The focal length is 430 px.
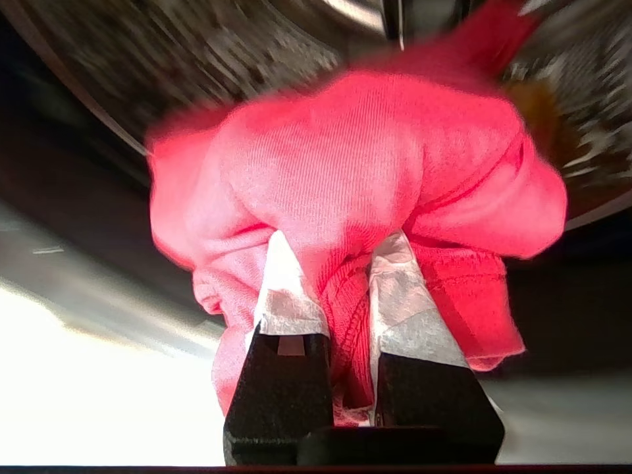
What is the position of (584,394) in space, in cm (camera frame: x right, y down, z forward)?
(13.6, 8.0, 21.9)

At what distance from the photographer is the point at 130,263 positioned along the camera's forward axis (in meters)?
0.318

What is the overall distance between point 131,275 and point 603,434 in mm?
320

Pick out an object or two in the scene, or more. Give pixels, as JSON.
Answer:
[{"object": "drum wall", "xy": [220, 52]}]

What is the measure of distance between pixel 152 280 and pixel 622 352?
0.298 m

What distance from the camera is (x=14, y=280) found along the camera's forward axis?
33.3 centimetres

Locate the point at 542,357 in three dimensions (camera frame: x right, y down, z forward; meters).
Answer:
(0.117, 0.063, 0.223)

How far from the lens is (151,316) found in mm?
370

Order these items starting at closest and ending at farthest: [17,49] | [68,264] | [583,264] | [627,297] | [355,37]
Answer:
[627,297] → [583,264] → [17,49] → [68,264] → [355,37]

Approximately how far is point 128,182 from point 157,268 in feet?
0.242

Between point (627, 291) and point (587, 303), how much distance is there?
0.065 ft

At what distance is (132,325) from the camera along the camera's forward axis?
0.371 m

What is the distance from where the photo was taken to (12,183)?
0.886 ft

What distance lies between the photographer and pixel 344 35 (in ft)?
2.048

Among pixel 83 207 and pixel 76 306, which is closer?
pixel 83 207

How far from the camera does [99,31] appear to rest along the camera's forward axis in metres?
0.337

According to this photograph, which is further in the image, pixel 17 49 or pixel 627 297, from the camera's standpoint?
pixel 17 49

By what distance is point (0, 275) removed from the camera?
1.077 feet
